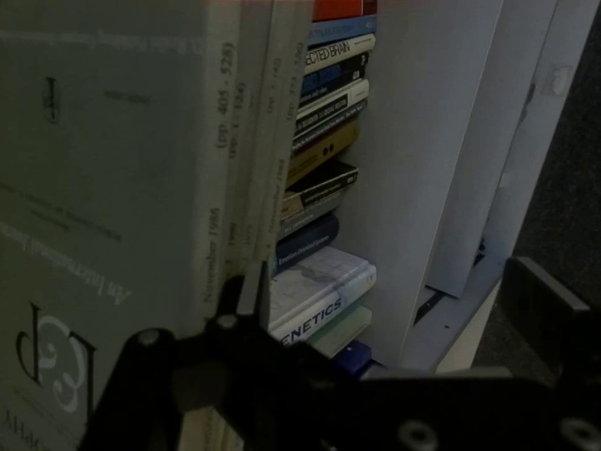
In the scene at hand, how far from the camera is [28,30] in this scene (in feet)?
0.50

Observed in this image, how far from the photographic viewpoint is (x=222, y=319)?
117 millimetres

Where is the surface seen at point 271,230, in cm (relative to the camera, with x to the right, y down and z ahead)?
(-1.1, 0.2, 16.1)

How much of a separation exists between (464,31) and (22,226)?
1.542 ft

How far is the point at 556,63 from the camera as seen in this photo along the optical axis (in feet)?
3.40

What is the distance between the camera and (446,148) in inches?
19.73

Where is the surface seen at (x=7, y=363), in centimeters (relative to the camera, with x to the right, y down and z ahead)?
(-13.2, 6.2, 19.4)

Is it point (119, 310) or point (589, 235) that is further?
point (589, 235)

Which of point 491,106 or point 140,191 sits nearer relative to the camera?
point 140,191

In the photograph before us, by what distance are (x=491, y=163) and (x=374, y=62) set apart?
1.221ft

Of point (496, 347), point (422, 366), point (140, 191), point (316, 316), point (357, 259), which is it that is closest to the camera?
point (140, 191)

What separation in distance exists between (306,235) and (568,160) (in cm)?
93.9

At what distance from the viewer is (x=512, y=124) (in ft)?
2.49

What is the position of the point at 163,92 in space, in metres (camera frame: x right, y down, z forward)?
(-0.039, -0.038, 0.122)

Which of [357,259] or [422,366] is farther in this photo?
[422,366]

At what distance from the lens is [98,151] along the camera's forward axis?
0.14 metres

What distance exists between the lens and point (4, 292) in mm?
187

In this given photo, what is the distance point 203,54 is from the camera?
0.11 meters

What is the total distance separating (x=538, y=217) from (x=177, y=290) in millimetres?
1271

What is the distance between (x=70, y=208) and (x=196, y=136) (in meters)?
0.07

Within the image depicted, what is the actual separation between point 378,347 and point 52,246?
19.79 inches

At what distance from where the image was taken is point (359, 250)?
586mm

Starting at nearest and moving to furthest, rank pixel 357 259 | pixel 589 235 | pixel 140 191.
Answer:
pixel 140 191 → pixel 357 259 → pixel 589 235
